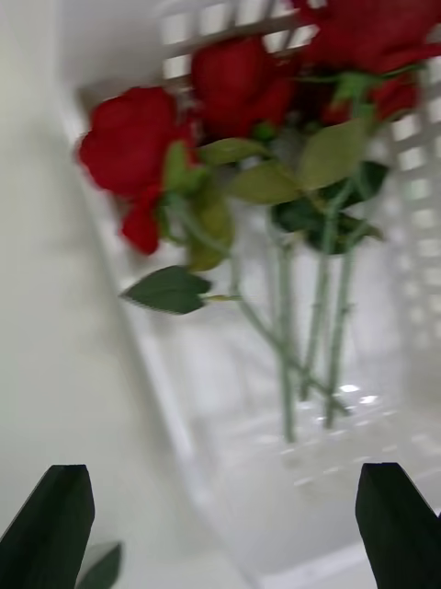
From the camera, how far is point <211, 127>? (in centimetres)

Approximately 24 centimetres.

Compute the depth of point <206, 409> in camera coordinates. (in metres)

About 0.31 metres from the camera.

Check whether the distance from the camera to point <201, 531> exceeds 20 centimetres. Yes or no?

Yes.

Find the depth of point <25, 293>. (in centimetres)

Depth: 29 centimetres.

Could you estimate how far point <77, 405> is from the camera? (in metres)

It's roughly 0.31 metres from the lens.

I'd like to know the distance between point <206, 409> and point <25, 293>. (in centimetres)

My estimate is 18 centimetres.

